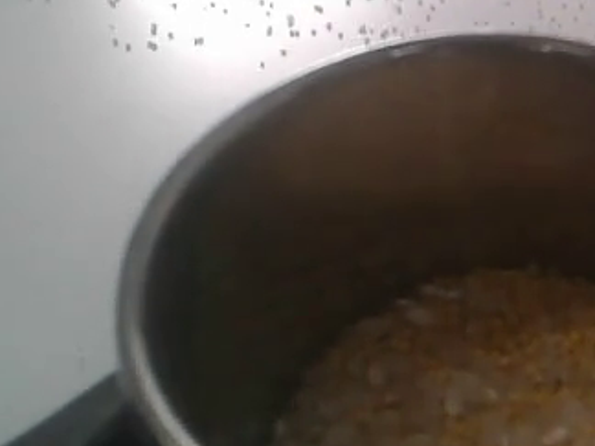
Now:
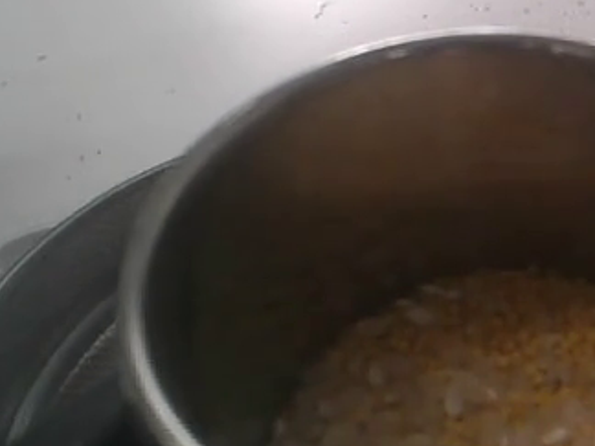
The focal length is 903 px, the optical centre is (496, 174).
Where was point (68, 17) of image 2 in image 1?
out of view
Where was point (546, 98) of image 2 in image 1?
moved
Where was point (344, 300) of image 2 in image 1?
moved
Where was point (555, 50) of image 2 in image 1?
moved
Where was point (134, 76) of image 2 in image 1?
out of view
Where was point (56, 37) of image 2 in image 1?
out of view
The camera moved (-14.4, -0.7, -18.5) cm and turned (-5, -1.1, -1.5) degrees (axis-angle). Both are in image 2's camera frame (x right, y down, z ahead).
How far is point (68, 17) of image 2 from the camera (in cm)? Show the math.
Same point in image 1: out of view, so can't triangulate
Estimated depth ≈ 48.8 cm
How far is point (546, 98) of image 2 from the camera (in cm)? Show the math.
Same point in image 1: it moved, so can't triangulate
Estimated depth ≈ 12.2 cm
